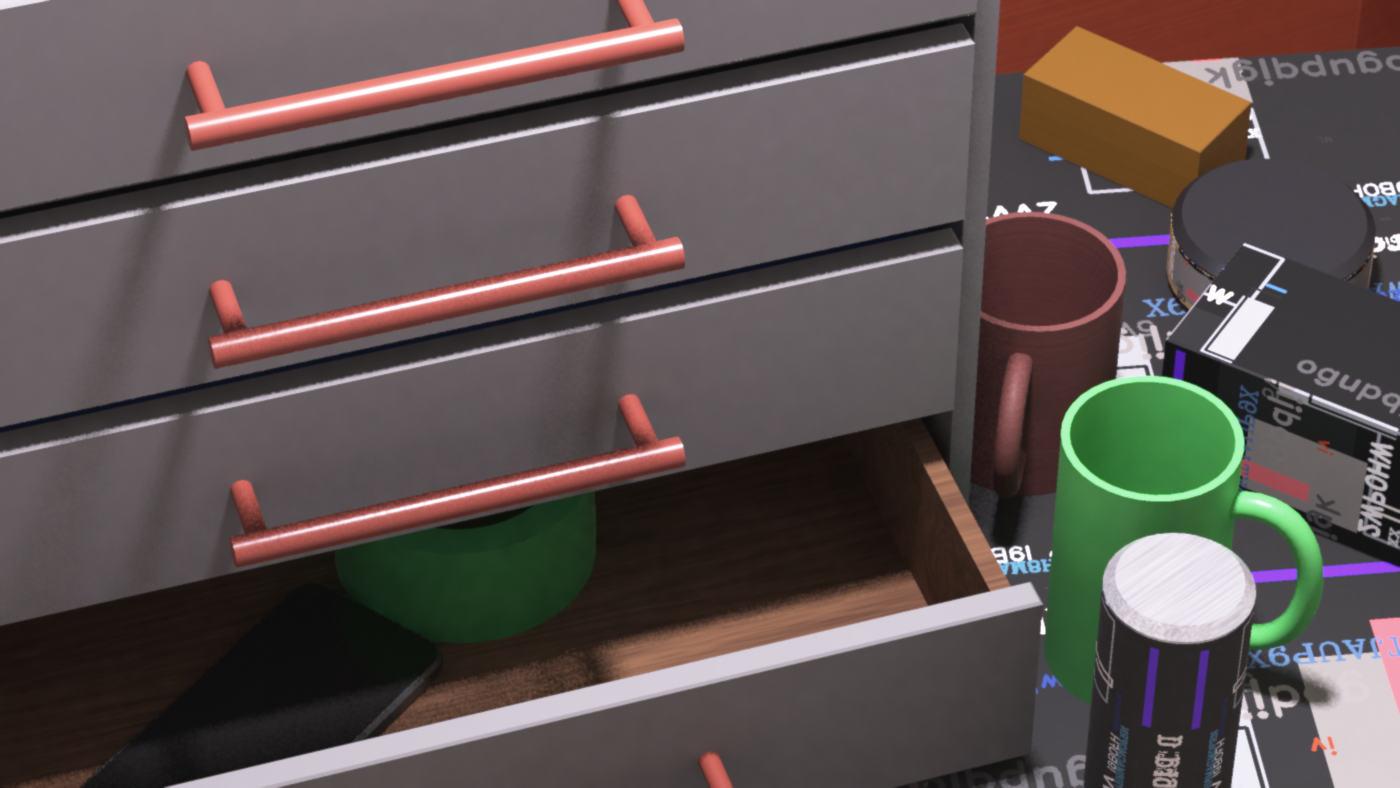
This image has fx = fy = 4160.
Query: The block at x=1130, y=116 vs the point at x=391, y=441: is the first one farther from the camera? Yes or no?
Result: Yes.
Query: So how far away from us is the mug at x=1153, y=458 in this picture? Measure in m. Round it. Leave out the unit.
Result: 1.6
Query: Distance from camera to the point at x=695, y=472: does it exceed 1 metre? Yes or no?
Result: Yes.
